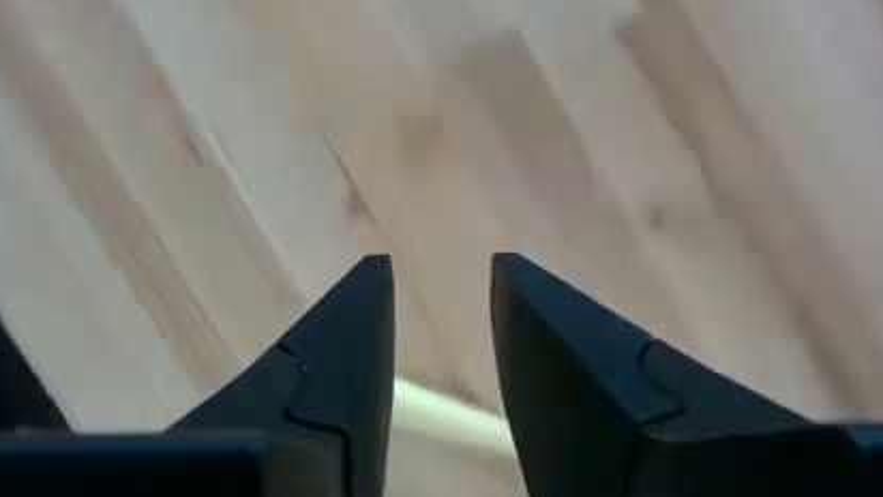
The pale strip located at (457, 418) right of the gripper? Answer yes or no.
yes
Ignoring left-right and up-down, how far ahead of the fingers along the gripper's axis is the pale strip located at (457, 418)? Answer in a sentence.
To be level with the pale strip located at (457, 418), the gripper must still advance 5.7 in.
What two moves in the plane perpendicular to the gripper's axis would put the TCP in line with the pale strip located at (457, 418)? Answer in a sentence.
Aligning the claw with the pale strip located at (457, 418) in the gripper's own frame takes 0.7 in to the right and 5.7 in down.
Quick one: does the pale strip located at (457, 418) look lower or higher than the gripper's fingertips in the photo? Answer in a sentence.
The pale strip located at (457, 418) is lower in the photo.
